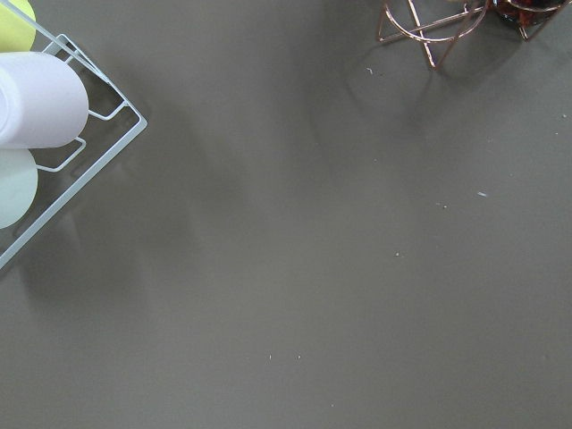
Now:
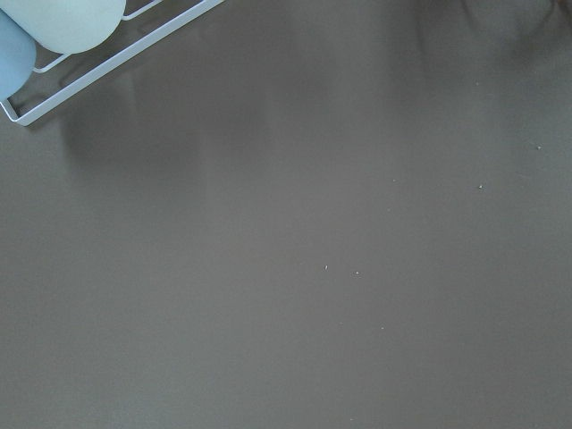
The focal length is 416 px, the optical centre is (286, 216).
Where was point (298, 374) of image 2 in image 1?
out of view
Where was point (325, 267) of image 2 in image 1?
[269, 356]
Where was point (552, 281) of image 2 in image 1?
[486, 332]
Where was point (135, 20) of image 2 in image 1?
[66, 167]
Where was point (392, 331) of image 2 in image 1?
[342, 406]
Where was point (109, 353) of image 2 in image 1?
out of view
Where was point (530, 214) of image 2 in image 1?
[450, 271]
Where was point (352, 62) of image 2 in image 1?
[259, 164]
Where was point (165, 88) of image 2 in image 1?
[102, 220]
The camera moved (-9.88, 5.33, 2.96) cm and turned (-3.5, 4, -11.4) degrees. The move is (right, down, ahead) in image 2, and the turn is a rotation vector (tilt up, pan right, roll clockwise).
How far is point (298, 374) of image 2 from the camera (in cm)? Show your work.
Same point in image 1: out of view, so can't triangulate
Depth ≈ 35.4 cm
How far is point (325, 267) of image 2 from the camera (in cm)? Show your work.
Same point in image 1: (269, 356)
Lens distortion: small
Without the rotation = (269, 356) rotated by (3.5, -4, 11.4) degrees = (216, 320)
Shift in x = 216 - 325 = -109 px
Pixels from centre = 216 - 286 = -70 px
Depth = (focal length × move right - pixels from centre × move ahead) / shift = (416 × (-9.88) - (-70) × 2.96) / (-109) = (-4110.08 - (-207.2)) / (-109) = -3902.88 / (-109) = 35.8 cm
